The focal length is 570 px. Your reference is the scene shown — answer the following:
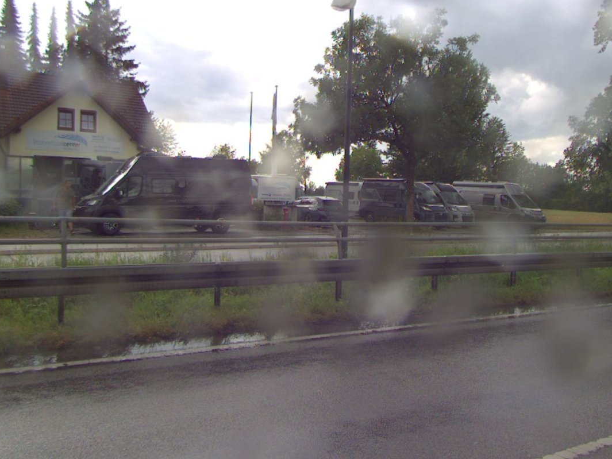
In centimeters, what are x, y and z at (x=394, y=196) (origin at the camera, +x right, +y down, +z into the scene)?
(473, -168, 3040)

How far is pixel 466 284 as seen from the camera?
9.76m

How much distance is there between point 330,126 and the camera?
88.2ft

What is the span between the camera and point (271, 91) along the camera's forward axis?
26.8 metres

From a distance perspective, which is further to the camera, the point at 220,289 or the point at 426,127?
the point at 426,127

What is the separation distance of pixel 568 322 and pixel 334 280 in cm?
526

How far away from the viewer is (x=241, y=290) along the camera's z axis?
946cm

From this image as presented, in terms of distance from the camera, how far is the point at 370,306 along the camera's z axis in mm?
8118

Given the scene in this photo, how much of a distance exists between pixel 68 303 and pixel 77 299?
0.46 ft

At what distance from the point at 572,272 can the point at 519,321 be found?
2122mm

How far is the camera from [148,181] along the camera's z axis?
63.7 ft

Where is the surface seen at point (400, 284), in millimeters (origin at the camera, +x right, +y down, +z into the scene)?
(1605, 884, 9672)

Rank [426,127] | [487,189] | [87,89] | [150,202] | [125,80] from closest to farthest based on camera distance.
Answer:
[150,202], [426,127], [87,89], [487,189], [125,80]

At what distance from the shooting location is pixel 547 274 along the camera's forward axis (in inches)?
471

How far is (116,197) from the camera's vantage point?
19.0m

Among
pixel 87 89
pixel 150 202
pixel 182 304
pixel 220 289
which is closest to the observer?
pixel 182 304

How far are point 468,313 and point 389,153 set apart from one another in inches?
1692

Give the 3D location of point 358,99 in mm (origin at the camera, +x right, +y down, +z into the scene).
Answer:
(2400, -5730, 25748)

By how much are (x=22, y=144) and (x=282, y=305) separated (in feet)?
85.0

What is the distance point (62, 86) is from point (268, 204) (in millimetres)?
12962

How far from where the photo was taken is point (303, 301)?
7960mm

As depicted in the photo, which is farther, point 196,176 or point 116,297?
point 196,176

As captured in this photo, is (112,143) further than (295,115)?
Yes
